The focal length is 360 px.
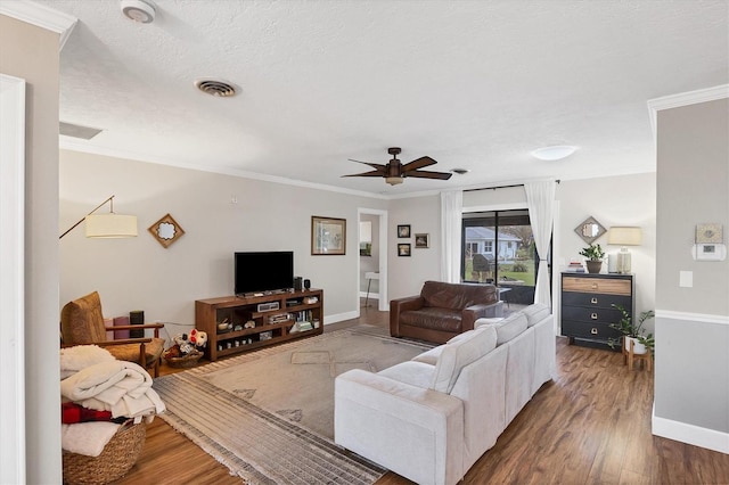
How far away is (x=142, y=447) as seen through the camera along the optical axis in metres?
2.49

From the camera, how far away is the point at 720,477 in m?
2.25

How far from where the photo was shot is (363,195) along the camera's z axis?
7426 mm

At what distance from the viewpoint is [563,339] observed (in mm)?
5508

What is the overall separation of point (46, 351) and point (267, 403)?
6.32ft

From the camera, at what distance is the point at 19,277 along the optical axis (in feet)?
5.13

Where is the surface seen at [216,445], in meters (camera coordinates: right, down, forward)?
(-1.06, 1.46, 2.58)

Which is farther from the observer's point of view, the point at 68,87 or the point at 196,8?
the point at 68,87

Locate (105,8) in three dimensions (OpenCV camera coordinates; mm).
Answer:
(-1203, -1087, 1667)

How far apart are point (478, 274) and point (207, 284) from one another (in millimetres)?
4735

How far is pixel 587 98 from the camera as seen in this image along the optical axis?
8.81 ft

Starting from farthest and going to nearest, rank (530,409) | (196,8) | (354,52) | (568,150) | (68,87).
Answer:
(568,150) → (530,409) → (68,87) → (354,52) → (196,8)

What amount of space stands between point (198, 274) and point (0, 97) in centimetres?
366

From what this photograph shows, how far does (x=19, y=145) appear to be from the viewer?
5.13ft

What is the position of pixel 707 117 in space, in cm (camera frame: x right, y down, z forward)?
(249, -90, 260)

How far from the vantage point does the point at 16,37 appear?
1.62 meters

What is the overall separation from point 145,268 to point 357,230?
12.7 ft

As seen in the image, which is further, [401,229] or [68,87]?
[401,229]

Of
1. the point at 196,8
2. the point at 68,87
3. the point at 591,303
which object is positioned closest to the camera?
the point at 196,8

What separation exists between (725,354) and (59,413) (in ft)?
13.5

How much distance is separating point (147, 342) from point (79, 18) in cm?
281

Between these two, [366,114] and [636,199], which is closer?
[366,114]

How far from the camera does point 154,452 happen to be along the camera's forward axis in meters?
2.53
